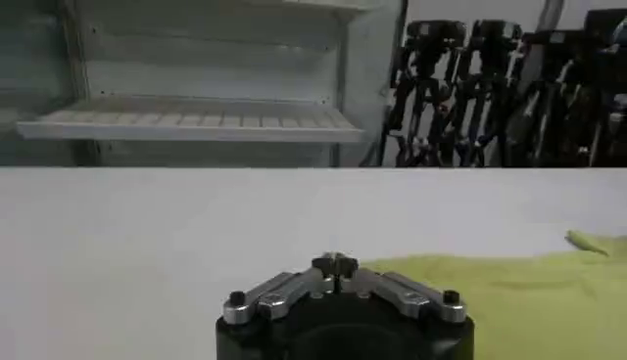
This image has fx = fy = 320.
The additional distance from the camera to the spot at pixel (238, 99), beyond the spot at pixel (48, 86), is 25.8 centimeters.
In camera coordinates, the green cloth located at (509, 293) has a depth of 28.0 centimeters.
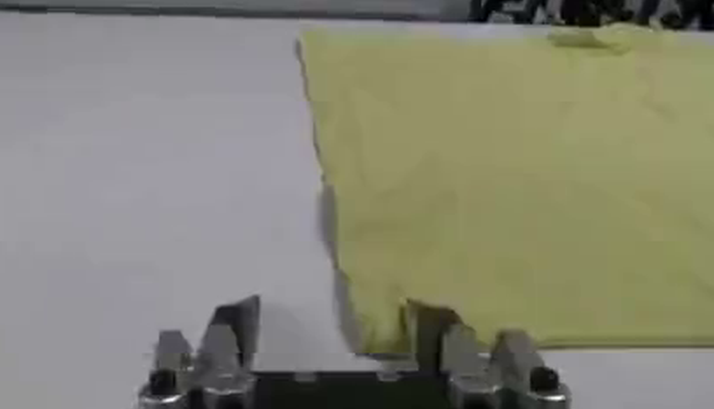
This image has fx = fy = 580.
In camera coordinates, the shirt located at (580, 184) has a depth of 35.7 centimeters.
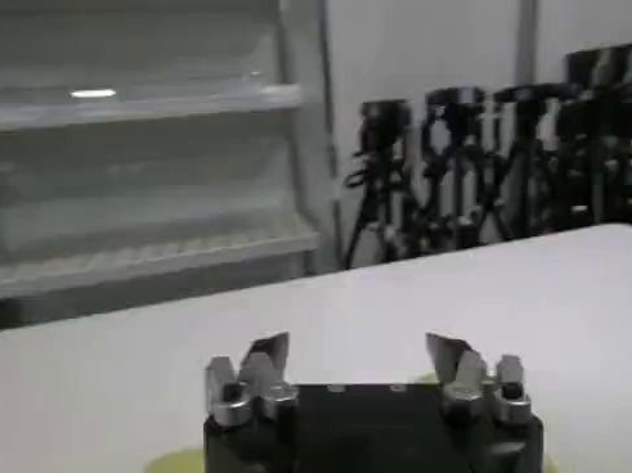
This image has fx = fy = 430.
In camera coordinates, the spot at pixel (502, 122) has a depth of 155.1 centimeters.
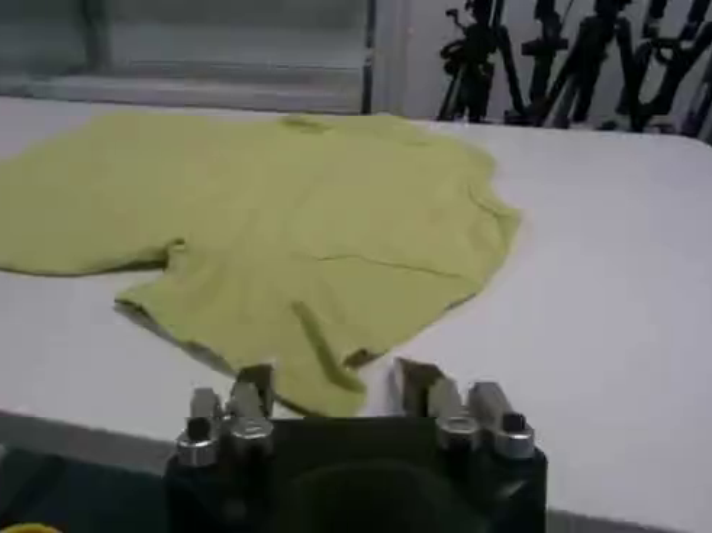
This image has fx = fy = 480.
In camera coordinates, the shirt located at (282, 219) has a depth of 38.9 centimeters.
